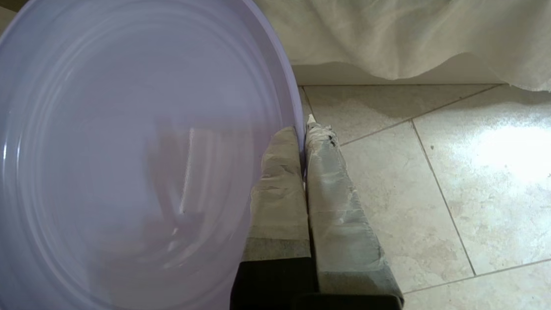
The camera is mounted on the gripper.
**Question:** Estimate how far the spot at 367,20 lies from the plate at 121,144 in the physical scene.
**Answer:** 218 millimeters

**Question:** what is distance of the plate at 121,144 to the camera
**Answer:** 181 millimeters

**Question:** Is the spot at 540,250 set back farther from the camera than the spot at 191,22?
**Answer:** yes

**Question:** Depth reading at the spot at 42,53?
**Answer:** 174 millimeters

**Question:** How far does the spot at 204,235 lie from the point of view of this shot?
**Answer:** 168 millimeters

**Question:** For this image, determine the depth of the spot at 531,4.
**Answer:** 228 millimeters

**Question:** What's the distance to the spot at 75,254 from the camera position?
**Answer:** 177 millimeters

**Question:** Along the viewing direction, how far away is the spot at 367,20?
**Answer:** 271 millimeters

